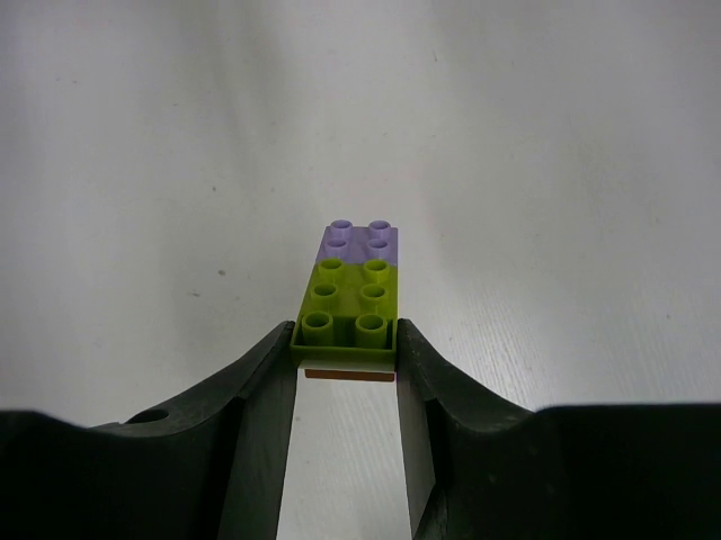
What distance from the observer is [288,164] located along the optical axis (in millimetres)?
368

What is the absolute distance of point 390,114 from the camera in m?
0.370

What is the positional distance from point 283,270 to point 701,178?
13.45 inches

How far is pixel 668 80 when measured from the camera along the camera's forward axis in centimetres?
36.4

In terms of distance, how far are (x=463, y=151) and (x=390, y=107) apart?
0.071 m

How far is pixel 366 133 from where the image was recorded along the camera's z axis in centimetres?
36.9

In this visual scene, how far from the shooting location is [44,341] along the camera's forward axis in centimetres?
35.7

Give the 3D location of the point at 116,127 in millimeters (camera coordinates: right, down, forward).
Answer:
(-212, -126, 380)

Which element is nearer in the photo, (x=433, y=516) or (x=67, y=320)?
(x=433, y=516)

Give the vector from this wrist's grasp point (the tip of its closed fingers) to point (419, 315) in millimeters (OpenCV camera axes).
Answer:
(49, 14, 197)

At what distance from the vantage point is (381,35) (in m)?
0.380

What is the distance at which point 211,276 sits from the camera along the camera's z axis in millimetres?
358

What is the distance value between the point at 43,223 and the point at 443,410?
414mm

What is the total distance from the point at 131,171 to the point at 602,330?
402 mm

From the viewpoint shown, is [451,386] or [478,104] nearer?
[451,386]

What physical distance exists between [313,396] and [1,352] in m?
0.258

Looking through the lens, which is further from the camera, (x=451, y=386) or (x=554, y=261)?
(x=554, y=261)

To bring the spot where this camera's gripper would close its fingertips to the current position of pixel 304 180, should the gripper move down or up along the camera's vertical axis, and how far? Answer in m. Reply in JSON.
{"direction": "up", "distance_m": 0.095}

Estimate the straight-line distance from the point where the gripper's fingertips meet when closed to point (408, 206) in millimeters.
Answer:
226

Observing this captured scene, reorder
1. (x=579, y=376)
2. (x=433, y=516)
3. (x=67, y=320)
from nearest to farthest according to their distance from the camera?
(x=433, y=516), (x=579, y=376), (x=67, y=320)

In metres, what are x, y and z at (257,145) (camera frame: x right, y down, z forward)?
(-0.088, -0.107, 0.371)

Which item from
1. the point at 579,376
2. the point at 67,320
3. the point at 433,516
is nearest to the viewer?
the point at 433,516

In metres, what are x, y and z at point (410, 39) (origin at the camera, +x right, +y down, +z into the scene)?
(0.041, -0.200, 0.378)

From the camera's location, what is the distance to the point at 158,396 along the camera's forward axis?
34.7 centimetres

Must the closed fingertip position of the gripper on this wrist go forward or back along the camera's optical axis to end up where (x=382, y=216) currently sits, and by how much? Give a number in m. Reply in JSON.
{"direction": "forward", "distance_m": 0.209}

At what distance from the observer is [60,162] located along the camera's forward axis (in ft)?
1.238

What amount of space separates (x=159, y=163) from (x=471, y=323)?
289 mm
